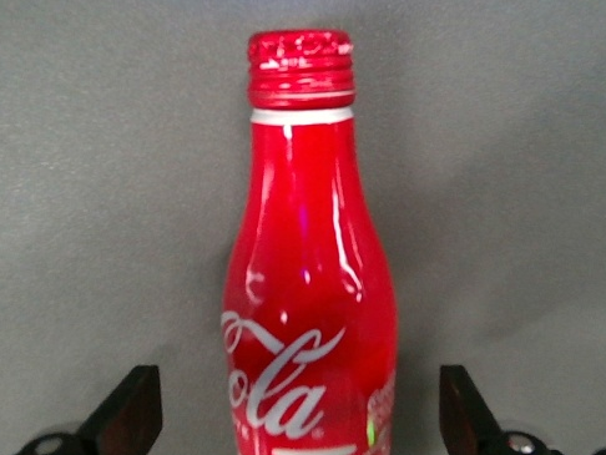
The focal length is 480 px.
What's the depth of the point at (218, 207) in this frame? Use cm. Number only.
15.2
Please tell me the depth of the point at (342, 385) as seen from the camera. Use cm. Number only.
12.6
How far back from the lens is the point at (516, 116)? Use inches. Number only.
5.6
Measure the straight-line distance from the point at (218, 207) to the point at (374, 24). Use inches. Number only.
2.8
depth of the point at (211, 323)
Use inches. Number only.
6.4
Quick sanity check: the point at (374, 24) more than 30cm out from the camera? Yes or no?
No.
